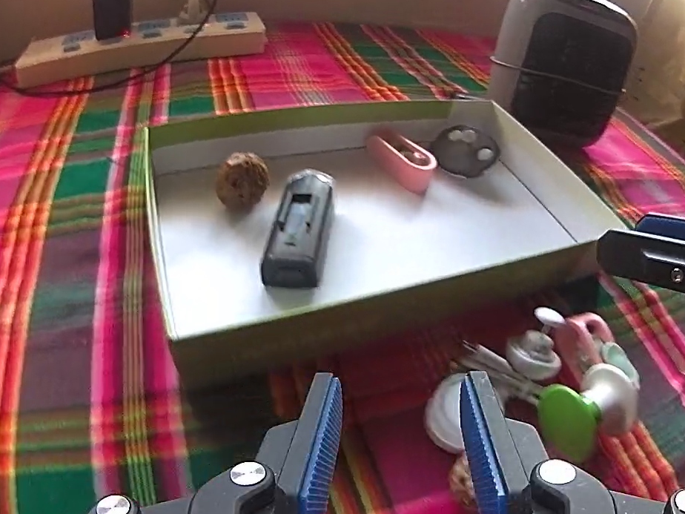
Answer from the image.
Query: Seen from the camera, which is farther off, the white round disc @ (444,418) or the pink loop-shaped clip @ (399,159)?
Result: The pink loop-shaped clip
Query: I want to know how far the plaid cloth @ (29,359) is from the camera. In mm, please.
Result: 148mm
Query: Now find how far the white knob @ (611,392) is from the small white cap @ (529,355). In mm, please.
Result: 39mm
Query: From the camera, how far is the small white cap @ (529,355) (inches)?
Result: 7.4in
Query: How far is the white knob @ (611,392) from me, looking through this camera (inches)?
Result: 6.6in
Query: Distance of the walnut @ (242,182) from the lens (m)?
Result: 0.217m
